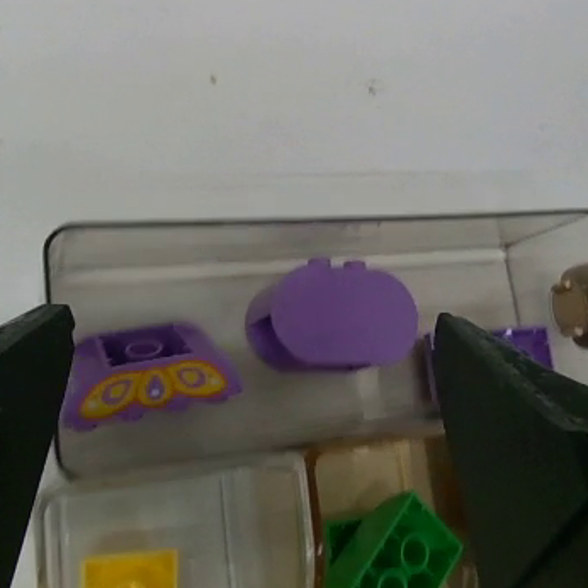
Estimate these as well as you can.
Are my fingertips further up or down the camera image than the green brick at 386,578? up
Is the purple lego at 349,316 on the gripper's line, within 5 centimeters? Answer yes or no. no
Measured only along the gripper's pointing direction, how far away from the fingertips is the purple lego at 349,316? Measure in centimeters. 6.4
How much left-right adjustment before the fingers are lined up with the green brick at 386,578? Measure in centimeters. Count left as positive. -4.7
